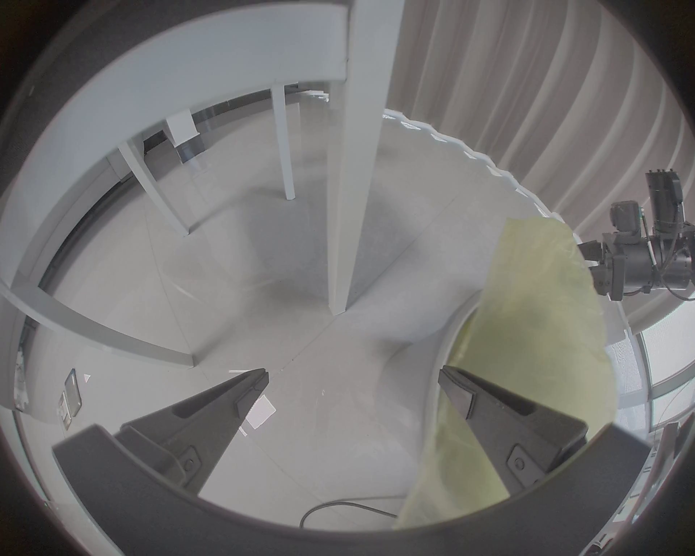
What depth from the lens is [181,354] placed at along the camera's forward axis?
270 mm

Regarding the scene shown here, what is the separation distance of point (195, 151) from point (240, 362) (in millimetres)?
1010

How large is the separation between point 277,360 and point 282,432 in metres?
0.13

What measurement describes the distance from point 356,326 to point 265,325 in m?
0.18

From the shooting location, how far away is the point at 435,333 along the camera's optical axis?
0.37 metres

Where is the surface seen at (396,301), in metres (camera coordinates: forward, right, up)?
(0.402, 0.106, -0.050)

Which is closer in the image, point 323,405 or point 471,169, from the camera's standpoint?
point 323,405

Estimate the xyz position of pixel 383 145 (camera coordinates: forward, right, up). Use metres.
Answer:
(0.768, 0.168, 0.630)

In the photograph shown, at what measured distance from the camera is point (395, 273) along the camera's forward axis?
43.4cm

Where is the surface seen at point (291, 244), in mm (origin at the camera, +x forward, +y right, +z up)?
(449, -140, 83)

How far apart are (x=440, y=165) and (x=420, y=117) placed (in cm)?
59.1

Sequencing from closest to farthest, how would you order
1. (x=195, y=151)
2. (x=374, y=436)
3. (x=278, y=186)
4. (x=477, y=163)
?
1. (x=374, y=436)
2. (x=278, y=186)
3. (x=195, y=151)
4. (x=477, y=163)

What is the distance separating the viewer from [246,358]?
0.32 metres

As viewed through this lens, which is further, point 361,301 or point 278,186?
point 278,186

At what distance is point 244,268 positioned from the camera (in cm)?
40.8

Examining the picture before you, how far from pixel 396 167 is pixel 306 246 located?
51.5cm

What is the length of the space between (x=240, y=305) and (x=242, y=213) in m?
0.29

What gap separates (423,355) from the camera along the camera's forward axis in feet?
1.14

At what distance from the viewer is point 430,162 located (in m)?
0.74

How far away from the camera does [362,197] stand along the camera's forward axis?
13.7 cm

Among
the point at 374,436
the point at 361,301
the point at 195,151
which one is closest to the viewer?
the point at 374,436

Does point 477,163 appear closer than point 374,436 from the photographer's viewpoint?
No

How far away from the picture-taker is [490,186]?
71.7 cm
